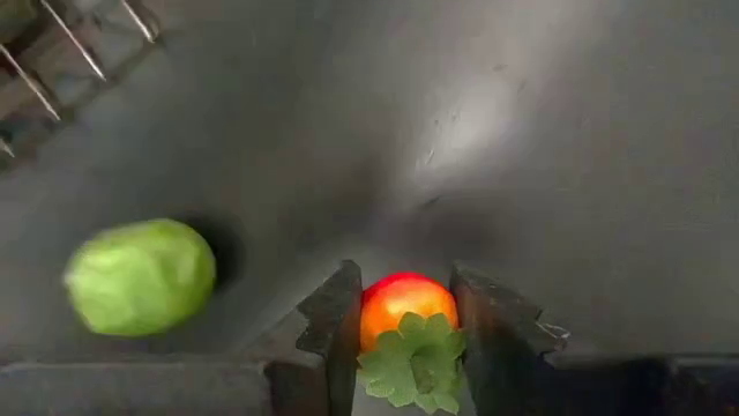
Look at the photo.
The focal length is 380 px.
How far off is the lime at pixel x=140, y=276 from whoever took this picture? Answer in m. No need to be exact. around 0.14 meters
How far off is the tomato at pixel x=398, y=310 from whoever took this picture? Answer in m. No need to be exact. around 0.09 meters
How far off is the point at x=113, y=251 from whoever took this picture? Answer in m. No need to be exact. around 0.14 meters
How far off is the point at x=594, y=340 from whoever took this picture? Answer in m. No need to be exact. around 0.18 meters
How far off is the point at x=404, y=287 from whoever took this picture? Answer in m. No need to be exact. around 0.09 meters
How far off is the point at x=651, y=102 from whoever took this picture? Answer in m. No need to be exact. around 0.17 meters
